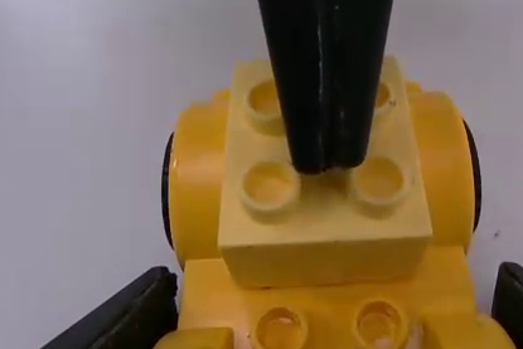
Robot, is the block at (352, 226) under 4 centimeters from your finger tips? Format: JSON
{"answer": true}
